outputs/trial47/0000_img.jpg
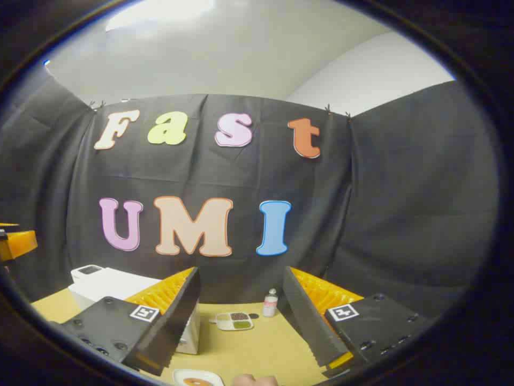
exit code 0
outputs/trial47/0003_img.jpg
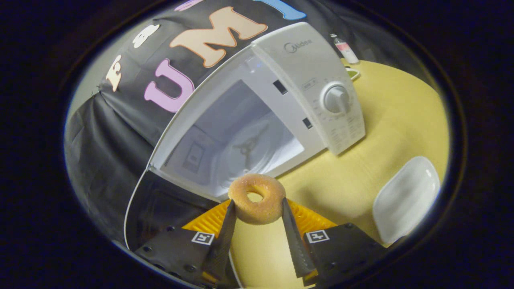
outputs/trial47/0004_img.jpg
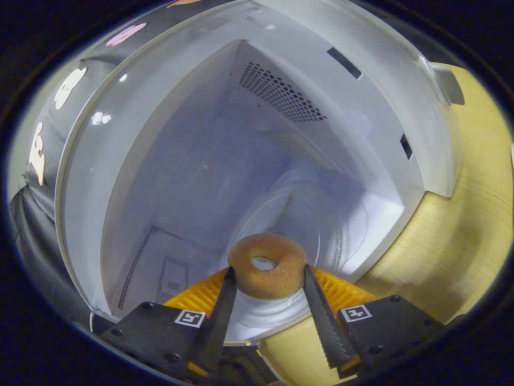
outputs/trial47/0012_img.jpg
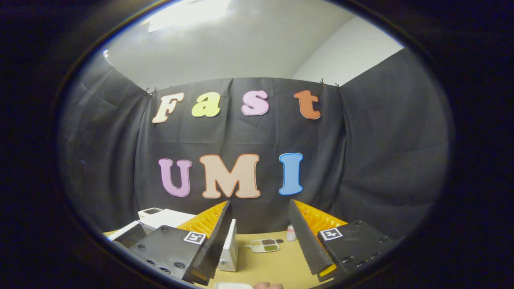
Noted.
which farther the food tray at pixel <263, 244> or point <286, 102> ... point <286, 102>
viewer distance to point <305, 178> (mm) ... 852
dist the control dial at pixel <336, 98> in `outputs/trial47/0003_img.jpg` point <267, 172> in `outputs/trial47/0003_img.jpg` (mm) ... 207
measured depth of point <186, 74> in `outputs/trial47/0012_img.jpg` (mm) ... 1730
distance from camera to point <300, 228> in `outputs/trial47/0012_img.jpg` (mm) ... 88
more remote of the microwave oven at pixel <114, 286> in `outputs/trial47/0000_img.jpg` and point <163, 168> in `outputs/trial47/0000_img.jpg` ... point <163, 168> in `outputs/trial47/0000_img.jpg`
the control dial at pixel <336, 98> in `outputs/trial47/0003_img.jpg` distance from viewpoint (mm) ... 124
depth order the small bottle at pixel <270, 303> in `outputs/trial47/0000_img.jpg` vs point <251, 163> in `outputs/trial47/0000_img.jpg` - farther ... point <251, 163> in `outputs/trial47/0000_img.jpg`
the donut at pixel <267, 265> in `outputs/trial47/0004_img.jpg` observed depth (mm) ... 133
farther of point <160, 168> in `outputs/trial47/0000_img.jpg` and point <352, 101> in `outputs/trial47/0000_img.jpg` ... point <352, 101> in `outputs/trial47/0000_img.jpg`
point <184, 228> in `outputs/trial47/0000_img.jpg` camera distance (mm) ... 740
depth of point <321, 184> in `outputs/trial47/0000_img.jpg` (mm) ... 961
